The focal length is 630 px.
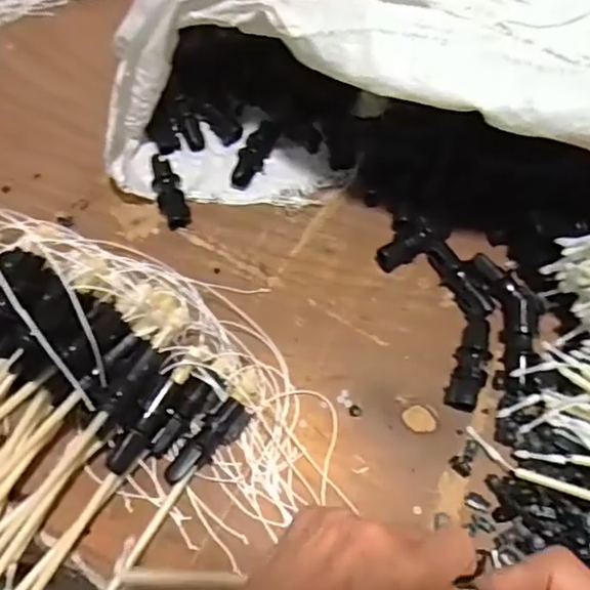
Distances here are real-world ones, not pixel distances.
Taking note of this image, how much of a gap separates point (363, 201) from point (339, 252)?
0.052m

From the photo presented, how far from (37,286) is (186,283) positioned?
0.122m

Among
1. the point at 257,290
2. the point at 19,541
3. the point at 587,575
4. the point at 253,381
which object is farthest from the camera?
the point at 257,290

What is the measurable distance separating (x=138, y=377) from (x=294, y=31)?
23.7cm

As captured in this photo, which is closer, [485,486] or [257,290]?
[485,486]

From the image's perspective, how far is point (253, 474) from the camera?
416 mm

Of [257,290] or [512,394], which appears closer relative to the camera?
[512,394]

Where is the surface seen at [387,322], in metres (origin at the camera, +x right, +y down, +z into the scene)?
(0.071, 0.021, 0.478)

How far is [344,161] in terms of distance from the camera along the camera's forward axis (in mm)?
537

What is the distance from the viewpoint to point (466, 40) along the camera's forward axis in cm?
37.9

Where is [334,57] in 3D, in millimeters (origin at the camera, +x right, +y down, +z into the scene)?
(25, -148, 393)

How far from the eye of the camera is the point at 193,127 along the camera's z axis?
543 mm

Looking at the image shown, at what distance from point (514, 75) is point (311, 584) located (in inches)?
11.63

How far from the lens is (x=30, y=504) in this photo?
1.258 feet

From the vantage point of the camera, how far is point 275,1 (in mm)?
421

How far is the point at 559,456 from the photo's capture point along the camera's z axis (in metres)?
0.406

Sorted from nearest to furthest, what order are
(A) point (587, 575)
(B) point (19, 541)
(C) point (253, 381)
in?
(A) point (587, 575) < (B) point (19, 541) < (C) point (253, 381)

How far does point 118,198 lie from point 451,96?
288mm

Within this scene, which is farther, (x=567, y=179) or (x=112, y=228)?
(x=112, y=228)

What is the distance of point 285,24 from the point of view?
0.401 meters

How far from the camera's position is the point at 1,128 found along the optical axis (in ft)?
1.873

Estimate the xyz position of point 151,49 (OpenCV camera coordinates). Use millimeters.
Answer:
(-105, -179, 458)

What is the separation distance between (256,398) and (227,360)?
0.113 ft
